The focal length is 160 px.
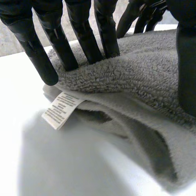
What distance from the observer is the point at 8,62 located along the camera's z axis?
0.50m

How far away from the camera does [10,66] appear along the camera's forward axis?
1.506ft

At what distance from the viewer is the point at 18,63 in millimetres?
481

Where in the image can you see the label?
[60,109]

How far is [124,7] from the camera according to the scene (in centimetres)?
75.0

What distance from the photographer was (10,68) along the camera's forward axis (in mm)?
445
